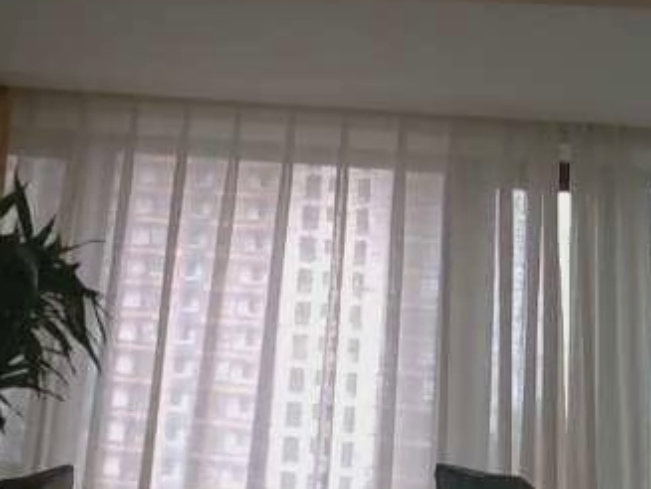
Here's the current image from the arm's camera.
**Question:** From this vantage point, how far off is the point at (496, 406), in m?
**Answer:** 2.608

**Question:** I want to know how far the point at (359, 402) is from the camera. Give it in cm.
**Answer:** 257.3

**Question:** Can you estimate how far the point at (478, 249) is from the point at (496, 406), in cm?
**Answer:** 53.1

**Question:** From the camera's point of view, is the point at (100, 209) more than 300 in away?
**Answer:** no

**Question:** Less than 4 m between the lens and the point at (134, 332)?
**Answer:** yes

